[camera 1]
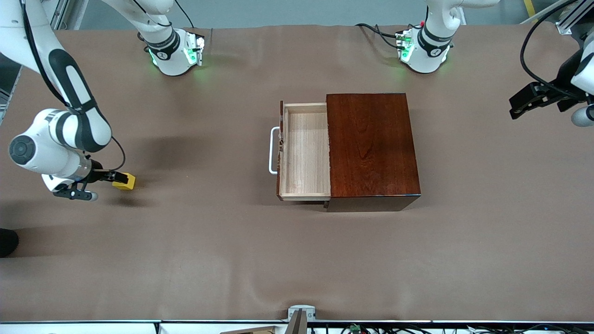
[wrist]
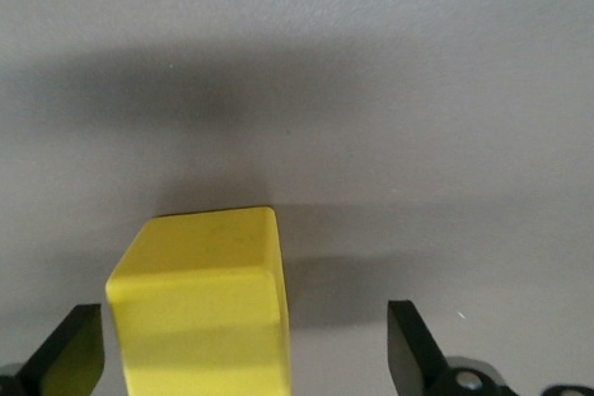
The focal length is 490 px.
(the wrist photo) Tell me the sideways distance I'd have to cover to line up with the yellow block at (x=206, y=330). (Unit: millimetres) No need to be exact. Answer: left by 10
